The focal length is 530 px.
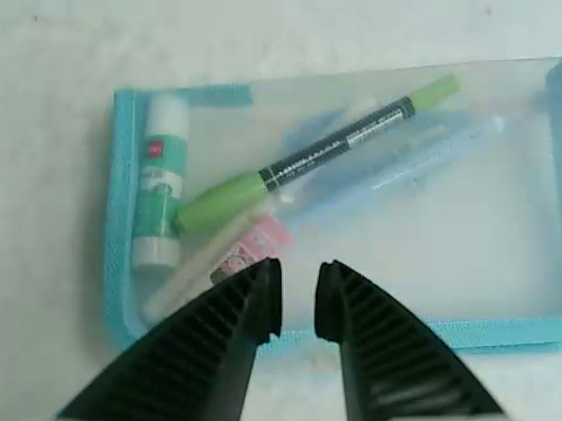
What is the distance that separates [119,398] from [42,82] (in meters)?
0.241

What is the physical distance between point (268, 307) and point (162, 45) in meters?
0.209

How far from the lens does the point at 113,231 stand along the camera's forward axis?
0.253 metres

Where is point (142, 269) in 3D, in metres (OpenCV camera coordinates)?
(-0.063, 0.027, 0.247)

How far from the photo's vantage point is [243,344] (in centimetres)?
11.3

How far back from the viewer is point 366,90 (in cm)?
28.2

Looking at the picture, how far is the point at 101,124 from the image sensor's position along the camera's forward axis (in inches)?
10.92

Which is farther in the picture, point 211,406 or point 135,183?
point 135,183

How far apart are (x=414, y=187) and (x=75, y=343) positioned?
0.172m

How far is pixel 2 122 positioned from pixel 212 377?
236 mm

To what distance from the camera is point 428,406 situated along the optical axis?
8.5 centimetres

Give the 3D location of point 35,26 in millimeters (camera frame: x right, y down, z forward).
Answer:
(-134, -101, 298)

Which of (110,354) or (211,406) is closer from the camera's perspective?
(211,406)

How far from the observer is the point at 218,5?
0.302 m

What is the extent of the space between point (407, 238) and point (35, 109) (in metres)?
0.200

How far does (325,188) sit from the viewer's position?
261 mm

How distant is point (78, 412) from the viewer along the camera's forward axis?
0.086 m

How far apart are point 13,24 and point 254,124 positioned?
0.146 metres

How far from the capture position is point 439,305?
9.39 inches

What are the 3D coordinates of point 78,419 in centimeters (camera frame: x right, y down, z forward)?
(-3.1, 3.2, 8.4)

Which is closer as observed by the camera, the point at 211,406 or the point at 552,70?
the point at 211,406
